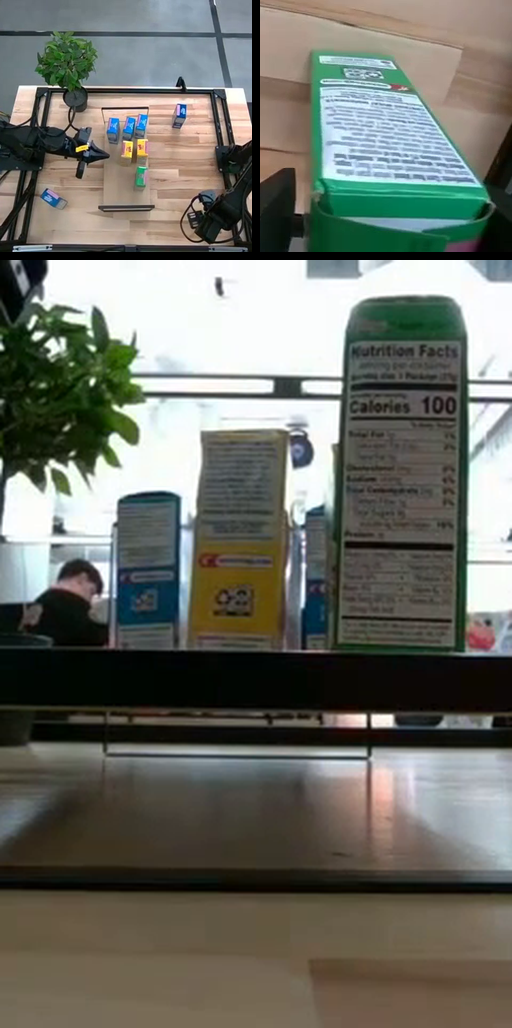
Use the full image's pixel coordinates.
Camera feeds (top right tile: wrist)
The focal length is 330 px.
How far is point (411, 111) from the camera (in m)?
0.110
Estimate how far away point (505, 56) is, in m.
0.189
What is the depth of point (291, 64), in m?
0.177
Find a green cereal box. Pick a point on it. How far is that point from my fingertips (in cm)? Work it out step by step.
Where the fingertips would meet: pixel (372, 179), depth: about 10.9 cm
Green cereal box: pixel (390, 144), depth: about 8.7 cm
Ahead = object depth - fingertip depth = 8.7 - 10.9 = -2.2 cm
Right of the fingertips: about 0.3 cm
Down from the fingertips: about -1.3 cm
Straight-line distance = sqrt(ahead^2 + right^2 + down^2) = sqrt((-2.2)^2 + 0.3^2 + (-1.3)^2) = 2.6 cm
